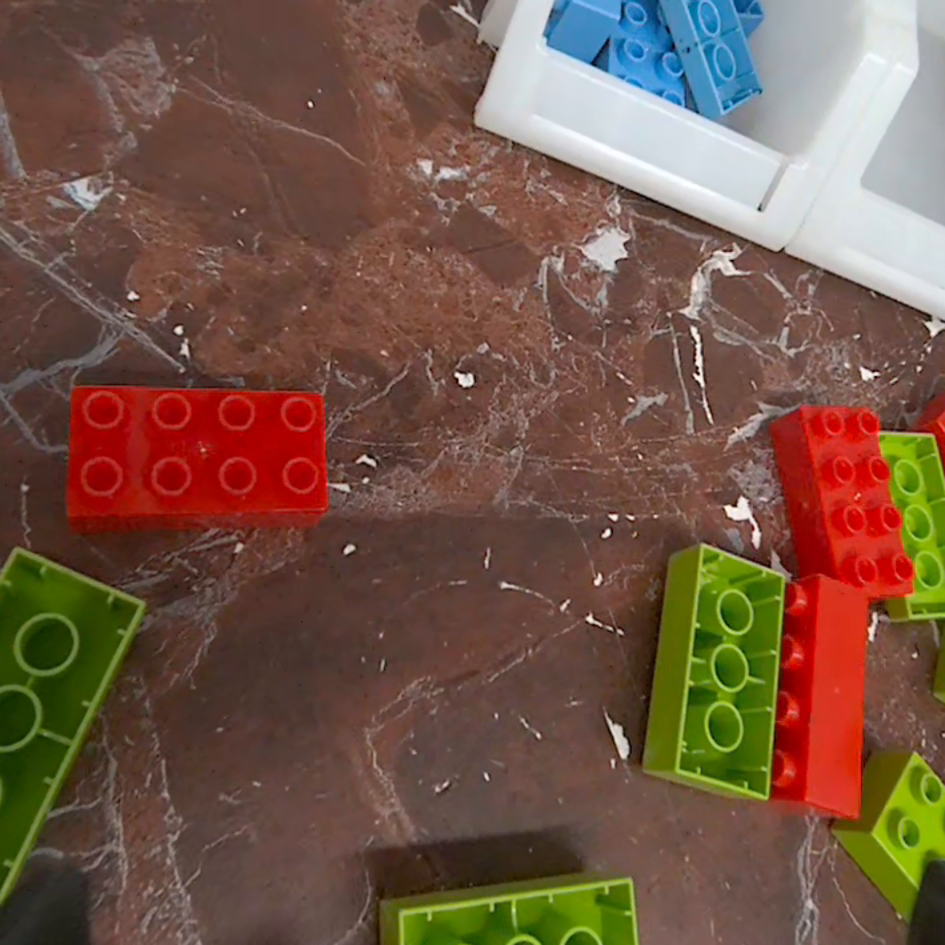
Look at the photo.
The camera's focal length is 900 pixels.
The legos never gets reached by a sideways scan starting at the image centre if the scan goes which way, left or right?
right
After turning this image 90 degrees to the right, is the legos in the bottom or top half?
top
